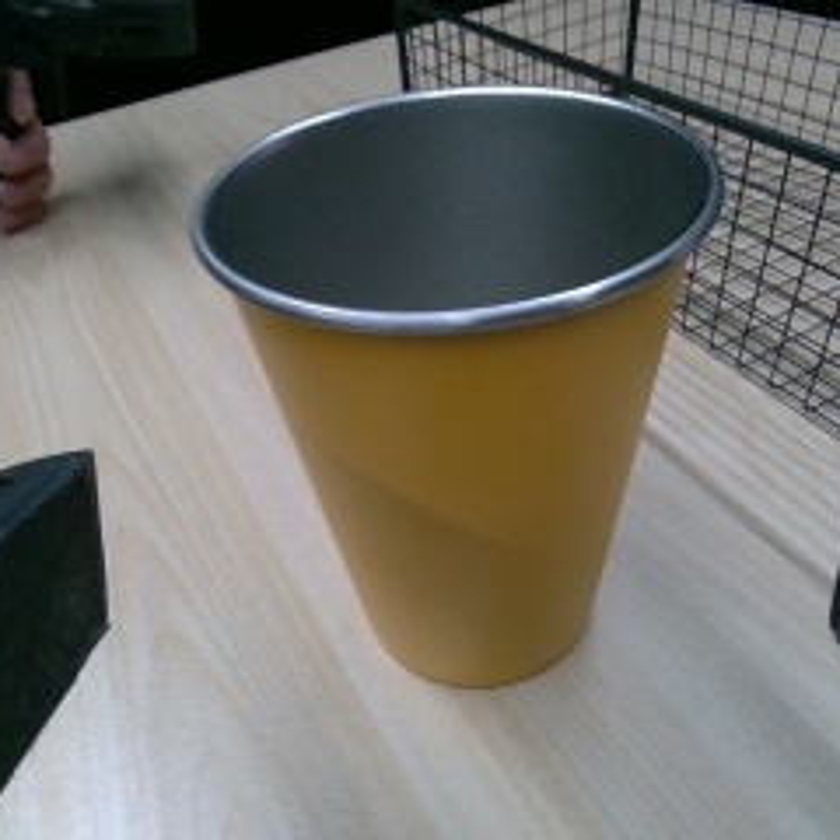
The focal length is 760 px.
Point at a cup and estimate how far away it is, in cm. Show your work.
Position in the image: (446, 236)
Edge pixels: (344, 561), (496, 88)
Size in the image = √((496 - 344)² + (561 - 88)²) = 497 px
Actual size ≈ 10.2 cm
Distance = focal length × actual size / size in the image = 760 × 10.2 / 497 = 15.6 cm
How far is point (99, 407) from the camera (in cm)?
27.5
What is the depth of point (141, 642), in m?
0.198
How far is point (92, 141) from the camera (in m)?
0.485
